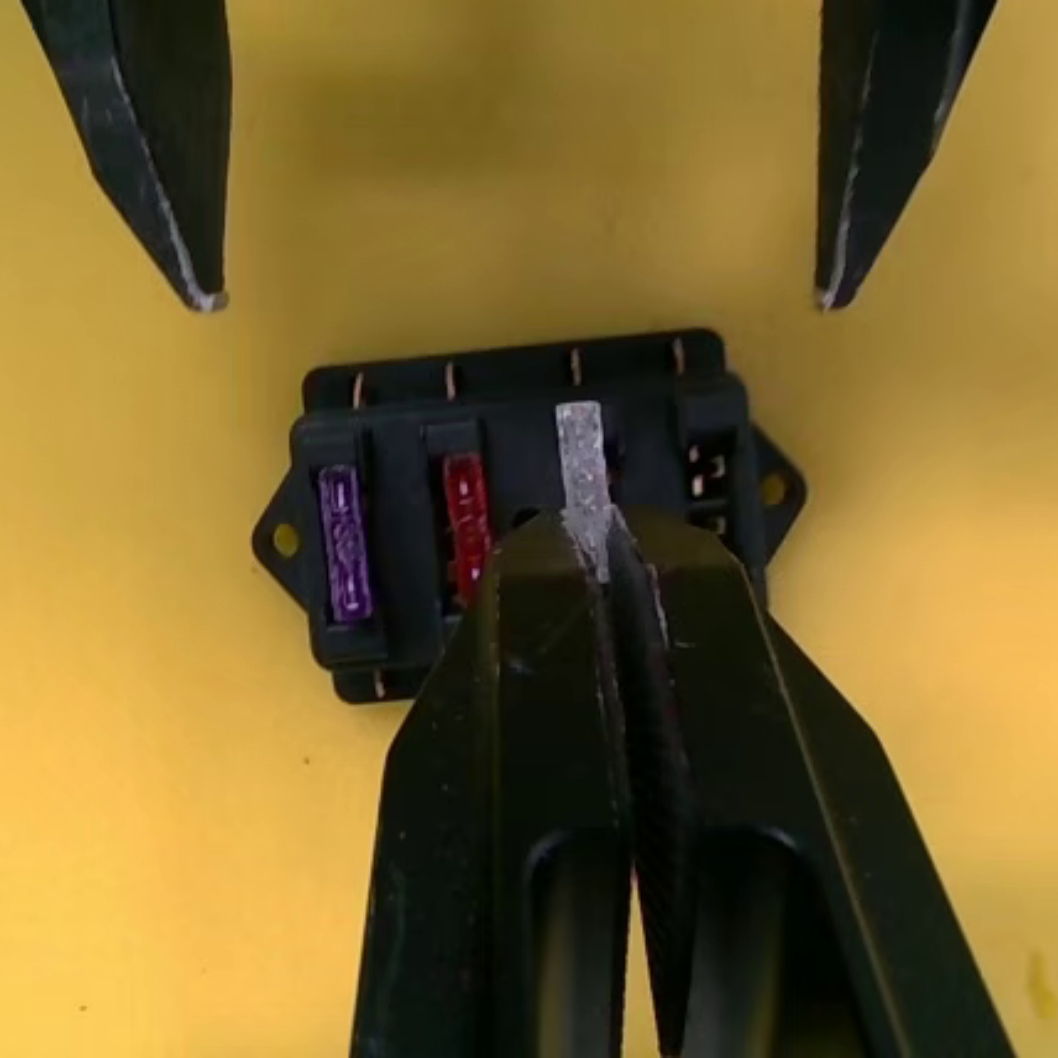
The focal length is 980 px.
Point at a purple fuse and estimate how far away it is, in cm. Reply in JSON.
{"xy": [339, 478], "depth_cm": 13.6}
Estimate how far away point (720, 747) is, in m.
0.063
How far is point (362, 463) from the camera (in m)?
0.137
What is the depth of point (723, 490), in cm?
13.9
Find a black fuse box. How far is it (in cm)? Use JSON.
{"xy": [421, 453], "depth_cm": 13.9}
